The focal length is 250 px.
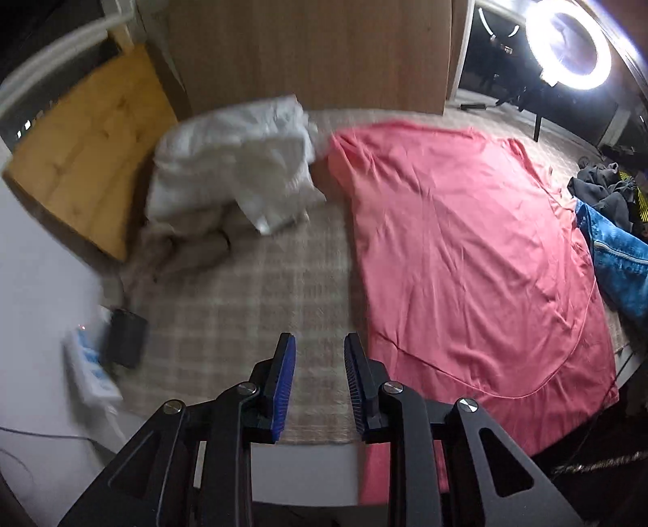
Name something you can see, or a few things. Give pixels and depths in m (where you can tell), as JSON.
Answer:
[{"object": "ring light", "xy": [569, 42]}, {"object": "pink cotton T-shirt", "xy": [465, 251], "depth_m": 0.264}]

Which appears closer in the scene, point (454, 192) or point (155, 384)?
point (155, 384)

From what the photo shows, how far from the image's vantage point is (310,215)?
301 millimetres

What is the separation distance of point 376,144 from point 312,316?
0.294 metres

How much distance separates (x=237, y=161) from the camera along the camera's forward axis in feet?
0.812

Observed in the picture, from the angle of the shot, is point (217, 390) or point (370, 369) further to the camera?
point (217, 390)

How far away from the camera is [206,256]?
0.932 ft

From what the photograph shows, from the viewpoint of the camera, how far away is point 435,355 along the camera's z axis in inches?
8.45

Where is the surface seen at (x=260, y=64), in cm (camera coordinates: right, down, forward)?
(-11.0, -38.2, 32.5)

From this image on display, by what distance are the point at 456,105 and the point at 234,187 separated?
0.567 m

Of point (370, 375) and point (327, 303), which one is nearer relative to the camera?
point (370, 375)

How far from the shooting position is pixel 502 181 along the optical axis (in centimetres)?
31.8

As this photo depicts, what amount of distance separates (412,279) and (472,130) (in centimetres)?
40.1

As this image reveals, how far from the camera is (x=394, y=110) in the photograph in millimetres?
416

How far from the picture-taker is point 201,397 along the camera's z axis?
8.34 inches

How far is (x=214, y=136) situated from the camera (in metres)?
0.273

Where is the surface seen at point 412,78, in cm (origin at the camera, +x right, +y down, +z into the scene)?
(17.6, -37.8, 34.5)

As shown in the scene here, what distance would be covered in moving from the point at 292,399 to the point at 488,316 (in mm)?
224
